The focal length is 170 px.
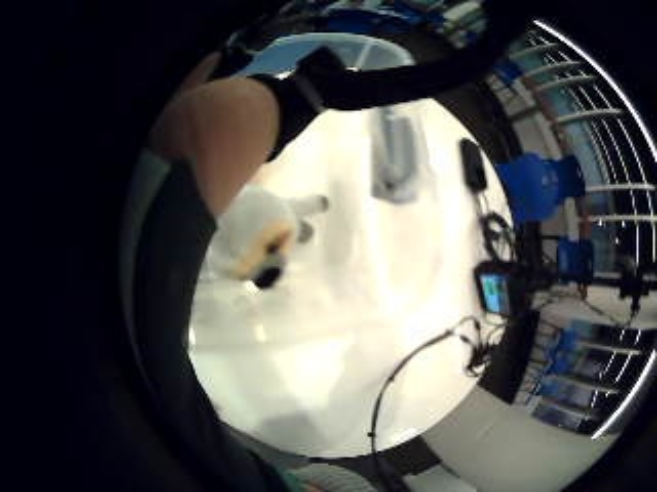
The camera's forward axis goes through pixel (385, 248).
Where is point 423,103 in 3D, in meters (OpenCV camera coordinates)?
(0.097, -0.365, 0.311)

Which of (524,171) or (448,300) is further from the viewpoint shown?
(524,171)

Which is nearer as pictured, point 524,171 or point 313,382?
point 313,382

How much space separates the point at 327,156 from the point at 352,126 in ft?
0.278

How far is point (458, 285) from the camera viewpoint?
0.319 m

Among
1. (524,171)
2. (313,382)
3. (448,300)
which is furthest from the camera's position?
(524,171)

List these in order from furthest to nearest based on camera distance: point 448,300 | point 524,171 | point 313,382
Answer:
point 524,171 → point 448,300 → point 313,382

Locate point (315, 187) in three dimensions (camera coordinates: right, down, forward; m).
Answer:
(-0.109, -0.095, 0.237)

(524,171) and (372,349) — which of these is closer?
(372,349)

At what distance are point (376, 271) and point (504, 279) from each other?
0.865 ft

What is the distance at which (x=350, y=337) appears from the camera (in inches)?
9.72

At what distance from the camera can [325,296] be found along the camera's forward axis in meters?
0.238

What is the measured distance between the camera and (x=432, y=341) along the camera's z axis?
0.973ft

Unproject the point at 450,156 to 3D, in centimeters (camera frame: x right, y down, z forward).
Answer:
(14.8, -20.7, 32.6)

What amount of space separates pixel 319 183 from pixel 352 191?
5.5 centimetres

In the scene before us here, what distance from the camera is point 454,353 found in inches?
12.45

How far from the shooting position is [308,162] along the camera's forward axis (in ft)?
0.767

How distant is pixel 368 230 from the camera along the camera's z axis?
0.864 feet

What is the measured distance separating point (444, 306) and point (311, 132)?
414 millimetres

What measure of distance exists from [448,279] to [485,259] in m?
0.121

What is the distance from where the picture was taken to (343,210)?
9.92 inches

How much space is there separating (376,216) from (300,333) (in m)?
0.226

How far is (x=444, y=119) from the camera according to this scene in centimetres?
33.0
